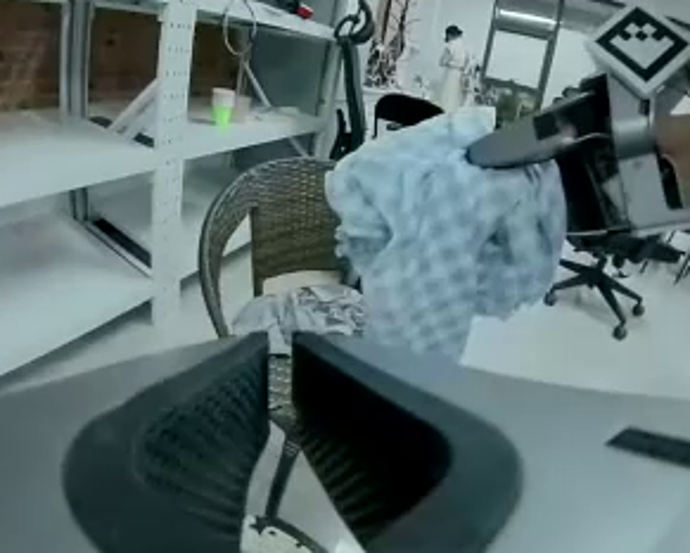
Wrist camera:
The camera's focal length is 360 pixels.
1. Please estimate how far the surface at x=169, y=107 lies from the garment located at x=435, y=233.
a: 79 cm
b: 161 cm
a: 79 cm
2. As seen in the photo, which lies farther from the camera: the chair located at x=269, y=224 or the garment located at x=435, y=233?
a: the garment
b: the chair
b: the chair
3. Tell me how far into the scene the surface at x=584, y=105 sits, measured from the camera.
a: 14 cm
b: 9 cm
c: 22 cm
c: 22 cm
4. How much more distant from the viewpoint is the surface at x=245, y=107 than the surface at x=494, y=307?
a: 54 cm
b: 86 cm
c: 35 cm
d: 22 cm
b: 86 cm
